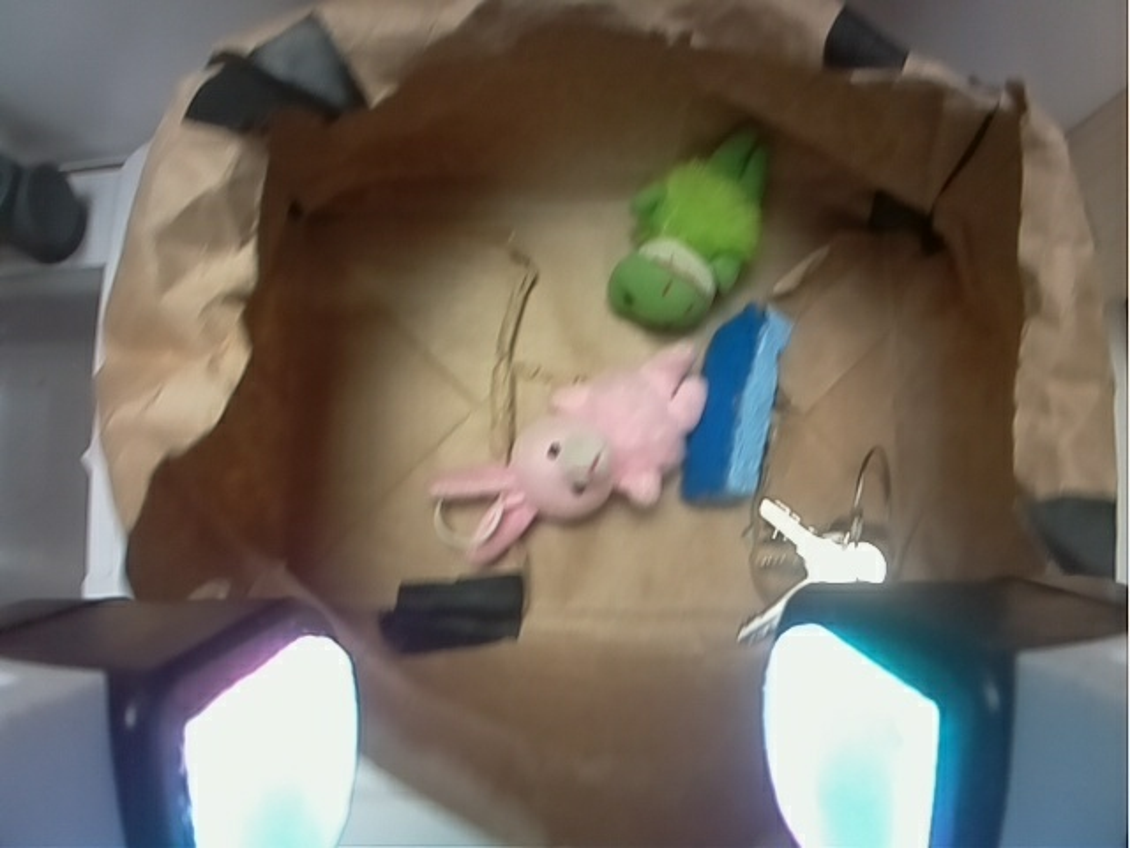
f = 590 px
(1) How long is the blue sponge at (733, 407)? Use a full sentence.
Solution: Measured end to end, the blue sponge at (733, 407) is approximately 7.7 centimeters.
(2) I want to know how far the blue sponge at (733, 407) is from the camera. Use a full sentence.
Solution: The blue sponge at (733, 407) lies at roughly 21.1 centimeters from the camera.
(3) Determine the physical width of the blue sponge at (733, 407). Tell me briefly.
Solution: Measured across, the blue sponge at (733, 407) comes to 2.4 centimeters.
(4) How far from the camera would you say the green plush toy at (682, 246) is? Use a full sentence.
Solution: The range from the camera to the green plush toy at (682, 246) is 21.7 centimeters.
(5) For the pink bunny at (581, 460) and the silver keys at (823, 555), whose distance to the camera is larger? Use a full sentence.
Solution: Comparing the pink bunny at (581, 460) with the silver keys at (823, 555), the object at greater depth is the silver keys.
